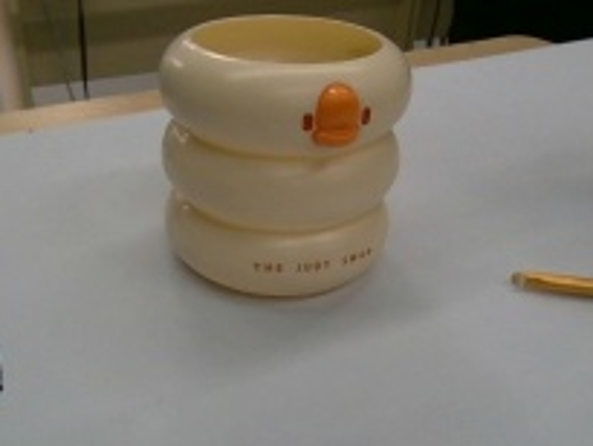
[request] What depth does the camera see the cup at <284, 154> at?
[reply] 9.2 inches
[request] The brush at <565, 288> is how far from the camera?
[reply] 11.1 inches
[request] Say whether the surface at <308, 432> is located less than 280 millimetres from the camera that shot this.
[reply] yes
